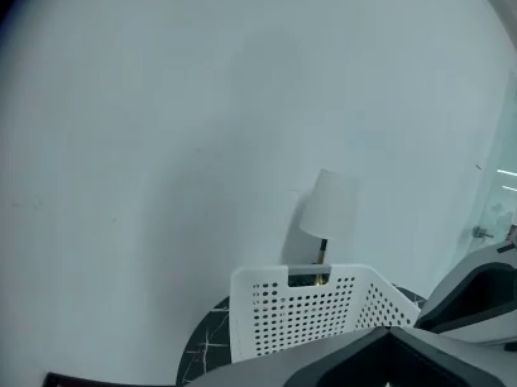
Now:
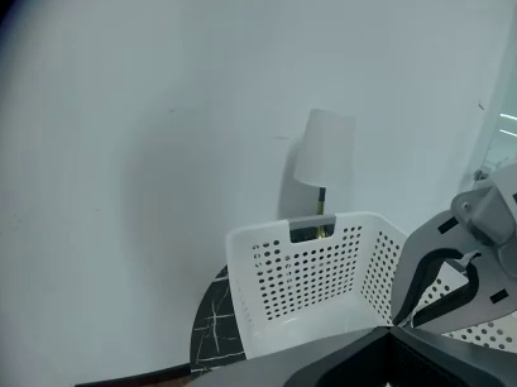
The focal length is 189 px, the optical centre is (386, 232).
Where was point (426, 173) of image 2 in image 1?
[425, 229]
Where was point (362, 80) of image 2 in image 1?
[368, 144]
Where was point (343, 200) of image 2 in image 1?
[343, 252]
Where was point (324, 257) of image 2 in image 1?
[317, 303]
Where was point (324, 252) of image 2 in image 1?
[317, 298]
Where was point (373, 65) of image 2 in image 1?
[379, 131]
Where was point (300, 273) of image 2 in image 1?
[293, 315]
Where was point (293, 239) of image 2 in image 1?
[291, 283]
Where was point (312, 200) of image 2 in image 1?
[314, 250]
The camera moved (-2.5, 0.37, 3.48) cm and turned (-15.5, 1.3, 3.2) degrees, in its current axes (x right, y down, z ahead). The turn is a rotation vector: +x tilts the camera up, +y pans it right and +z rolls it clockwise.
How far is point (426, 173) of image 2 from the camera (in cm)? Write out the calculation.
In image 1: (425, 229)
Lens distortion: small
Corrected for the turn = (425, 229) rotated by (15.5, -1.3, -3.2) degrees = (420, 174)
Disparity in x = 420 - 426 = -6 px, too small to triangulate
Depth ≈ 93.3 cm
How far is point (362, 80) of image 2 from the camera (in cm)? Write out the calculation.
In image 1: (368, 144)
Lens distortion: too large to triangulate
Depth ≈ 50.5 cm
